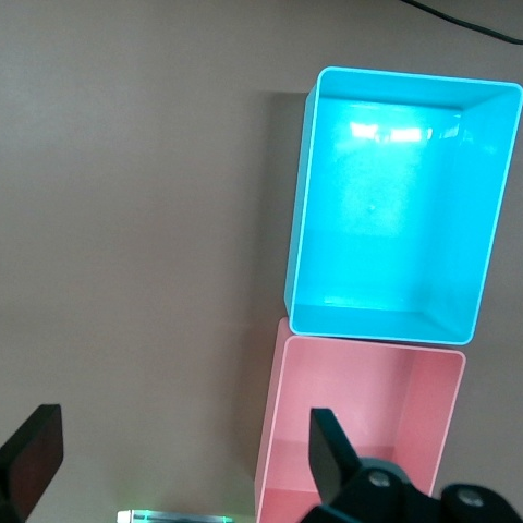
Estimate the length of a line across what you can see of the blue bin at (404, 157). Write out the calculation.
Actual size: about 32.3 cm
Edges: (388, 339), (417, 75)
Apparent size = sqrt((417 - 388)^2 + (339 - 75)^2) = 266 px
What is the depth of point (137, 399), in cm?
66.1
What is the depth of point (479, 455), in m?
0.69
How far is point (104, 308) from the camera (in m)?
0.63
